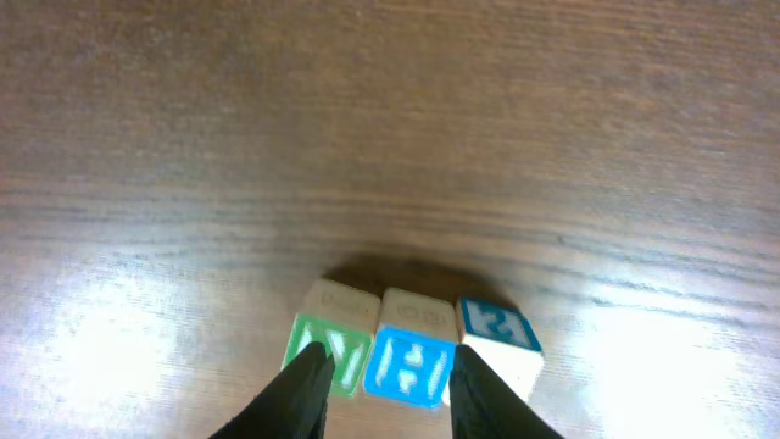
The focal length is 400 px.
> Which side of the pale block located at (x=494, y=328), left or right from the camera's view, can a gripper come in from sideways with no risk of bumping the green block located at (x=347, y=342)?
right
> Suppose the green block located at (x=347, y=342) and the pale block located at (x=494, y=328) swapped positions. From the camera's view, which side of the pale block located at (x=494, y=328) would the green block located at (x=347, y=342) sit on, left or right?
right
